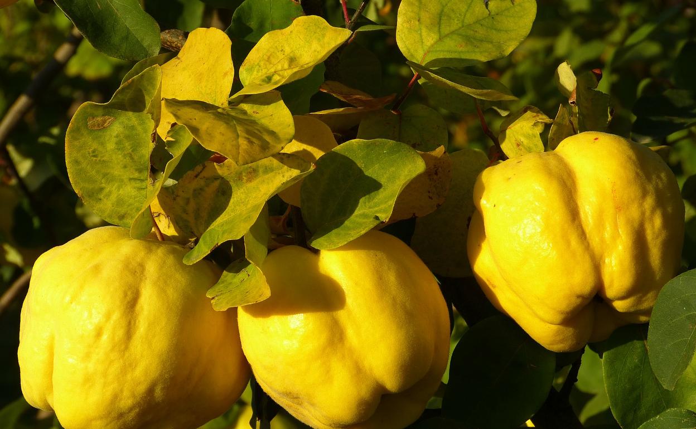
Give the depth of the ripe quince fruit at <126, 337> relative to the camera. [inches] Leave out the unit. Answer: 15.8
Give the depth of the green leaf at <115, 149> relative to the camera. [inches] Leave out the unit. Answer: 16.9
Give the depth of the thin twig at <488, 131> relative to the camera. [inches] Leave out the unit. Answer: 19.3
